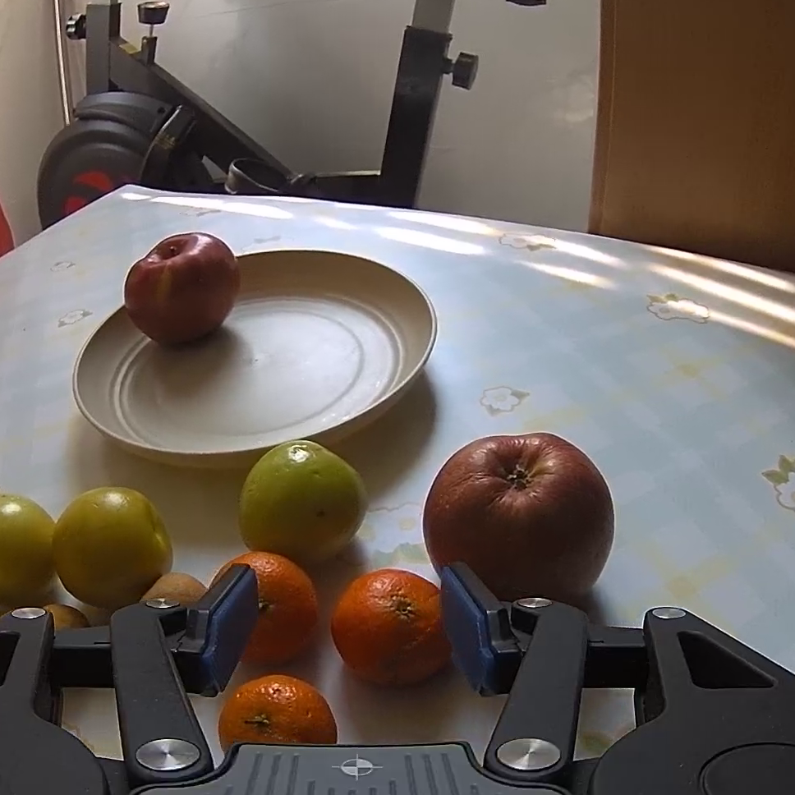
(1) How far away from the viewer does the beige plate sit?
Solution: 350 mm.
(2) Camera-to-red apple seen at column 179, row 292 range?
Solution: 325 mm.
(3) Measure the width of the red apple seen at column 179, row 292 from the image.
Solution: 71 mm.
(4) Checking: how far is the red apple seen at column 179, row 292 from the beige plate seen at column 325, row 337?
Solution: 87 mm.
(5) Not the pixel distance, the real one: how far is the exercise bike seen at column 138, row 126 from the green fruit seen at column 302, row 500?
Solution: 977 mm.
